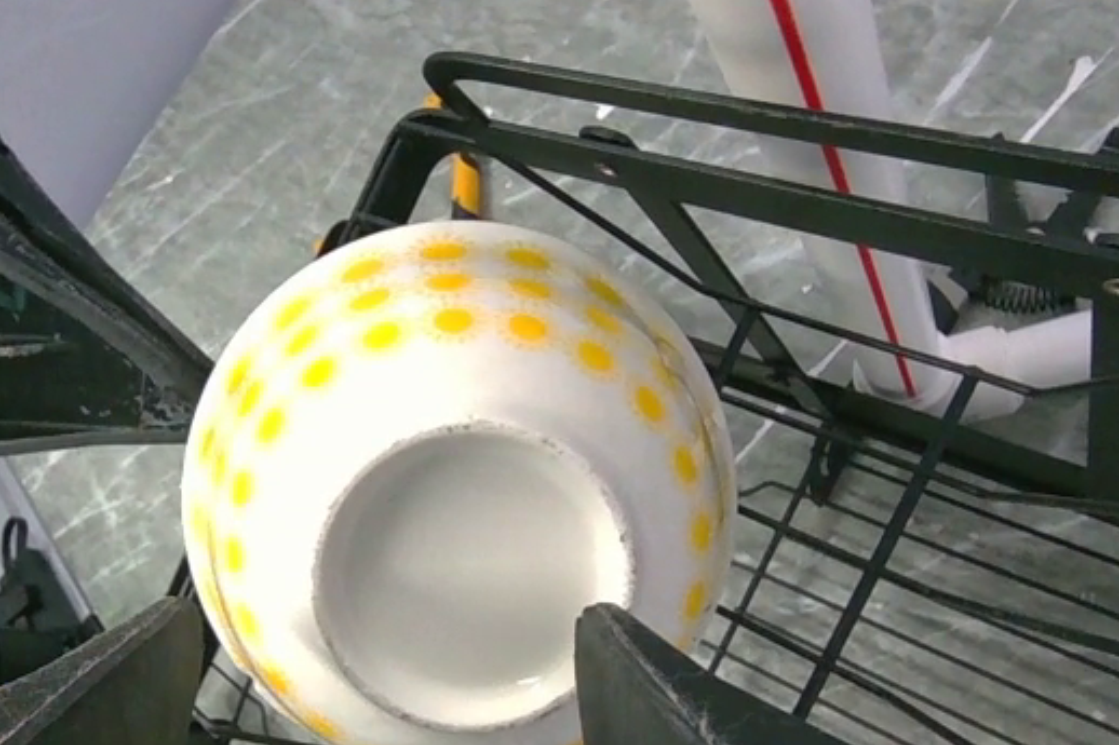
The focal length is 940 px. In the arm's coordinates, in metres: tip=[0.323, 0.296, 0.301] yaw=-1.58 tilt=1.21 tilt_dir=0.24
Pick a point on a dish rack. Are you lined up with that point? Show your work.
Dish rack: pixel (1001, 610)
Spot straight below the gripper: (417, 627)
Error right in the image ≈ 0.078 m
Error up in the image ≈ 0.033 m
Image right, in the arm's axes = (cos(yaw), sin(yaw)) = (cos(-1.58), sin(-1.58)) = (-0.009, -1.000)
Image up, in the arm's axes = (-sin(yaw), cos(yaw)) = (1.000, -0.009)
Move = error right × image right + error up × image up = 0.078 × (-0.009, -1.000) + 0.033 × (1.000, -0.009) = (0.032, -0.078) m
Goal = tip + move = (0.323, 0.296) + (0.032, -0.078) = (0.355, 0.218) m
Distance to move = √(0.032² + (-0.078)²) = 0.084 m
Lined up (within 0.02 m)? 0.084 ≥ 0.02, so no
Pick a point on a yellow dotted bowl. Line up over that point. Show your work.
Yellow dotted bowl: pixel (461, 480)
Spot straight below the gripper: (417, 627)
Error right in the image ≈ 0.012 m
Error up in the image ≈ 0.022 m
Image right, in the arm's axes = (cos(yaw), sin(yaw)) = (cos(-1.58), sin(-1.58)) = (-0.009, -1.000)
Image up, in the arm's axes = (-sin(yaw), cos(yaw)) = (1.000, -0.009)
Move = error right × image right + error up × image up = 0.012 × (-0.009, -1.000) + 0.022 × (1.000, -0.009) = (0.022, -0.012) m
Goal = tip + move = (0.323, 0.296) + (0.022, -0.012) = (0.345, 0.284) m
Distance to move = √(0.022² + (-0.012)²) = 0.025 m
Lined up before moving (within 0.02 m)? 0.025 ≥ 0.02, so no
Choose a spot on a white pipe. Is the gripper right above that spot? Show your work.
White pipe: pixel (791, 37)
Spot straight below the gripper: (417, 627)
Error right in the image ≈ 0.069 m
Error up in the image ≈ 0.084 m
Image right, in the arm's axes = (cos(yaw), sin(yaw)) = (cos(-1.58), sin(-1.58)) = (-0.009, -1.000)
Image up, in the arm's axes = (-sin(yaw), cos(yaw)) = (1.000, -0.009)
Move = error right × image right + error up × image up = 0.069 × (-0.009, -1.000) + 0.084 × (1.000, -0.009) = (0.083, -0.070) m
Goal = tip + move = (0.323, 0.296) + (0.083, -0.070) = (0.406, 0.226) m
Distance to move = √(0.083² + (-0.070)²) = 0.109 m
Lined up (within 0.02 m)? 0.109 ≥ 0.02, so no
